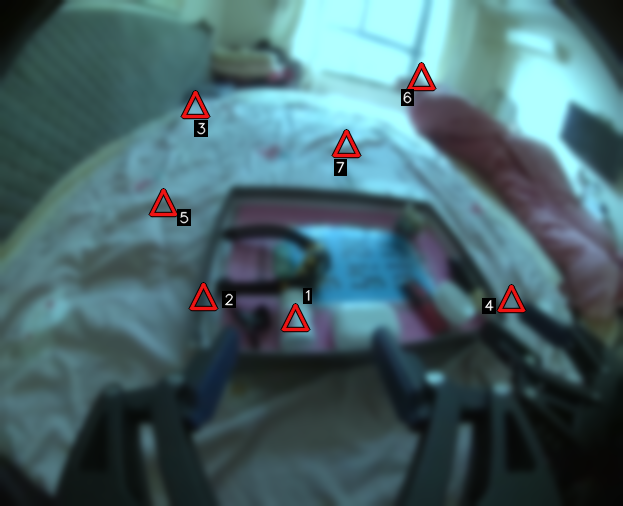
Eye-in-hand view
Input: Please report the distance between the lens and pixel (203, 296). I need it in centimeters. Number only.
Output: 18.4
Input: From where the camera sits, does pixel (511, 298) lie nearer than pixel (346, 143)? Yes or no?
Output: yes
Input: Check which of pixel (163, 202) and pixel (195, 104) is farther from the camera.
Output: pixel (195, 104)
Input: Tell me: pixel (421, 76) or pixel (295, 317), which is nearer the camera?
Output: pixel (295, 317)
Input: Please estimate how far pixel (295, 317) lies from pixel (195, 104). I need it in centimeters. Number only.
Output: 92.5
